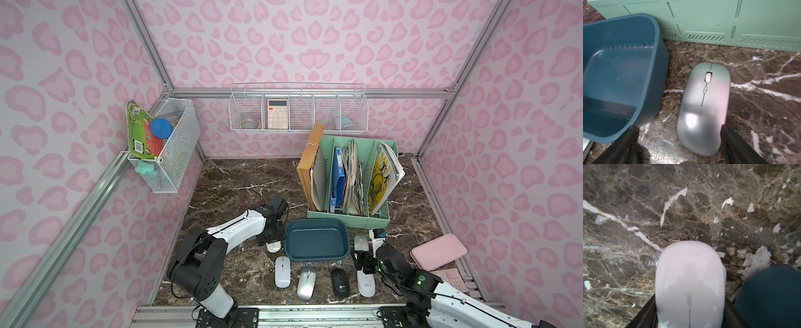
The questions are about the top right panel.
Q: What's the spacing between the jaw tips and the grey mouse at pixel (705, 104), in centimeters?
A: It measures 4.7 cm.
